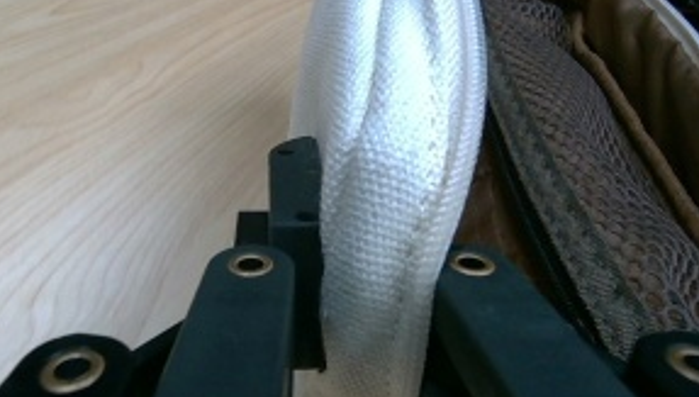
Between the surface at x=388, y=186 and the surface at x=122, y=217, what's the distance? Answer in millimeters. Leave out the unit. 161
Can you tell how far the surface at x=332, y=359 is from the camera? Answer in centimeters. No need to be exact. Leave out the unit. 9
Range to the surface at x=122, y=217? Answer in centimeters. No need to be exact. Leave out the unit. 21
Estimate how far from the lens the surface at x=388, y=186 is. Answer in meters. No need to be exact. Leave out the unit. 0.08
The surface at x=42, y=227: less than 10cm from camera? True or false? False.
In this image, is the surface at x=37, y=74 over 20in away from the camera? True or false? False.
